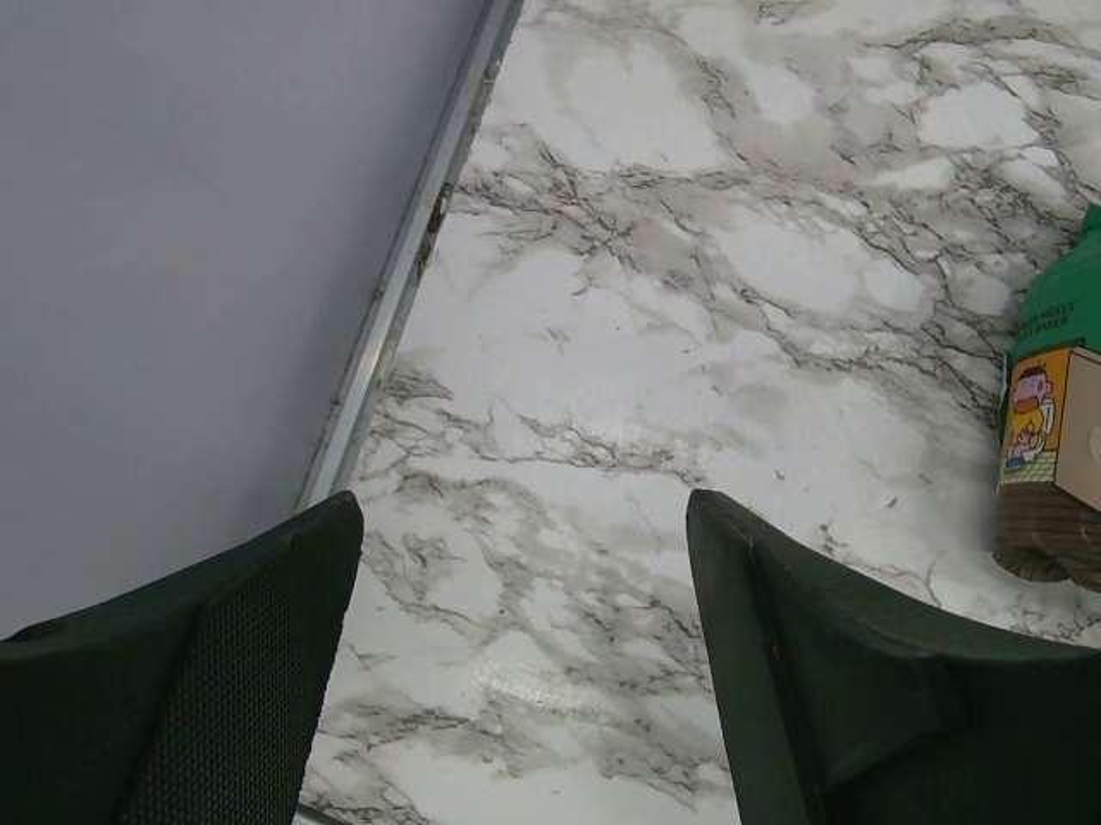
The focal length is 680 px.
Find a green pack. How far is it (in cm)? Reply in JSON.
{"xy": [1050, 473], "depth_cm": 26.4}
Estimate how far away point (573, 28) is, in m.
0.395
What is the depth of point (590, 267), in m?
0.371
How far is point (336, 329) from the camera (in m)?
0.390
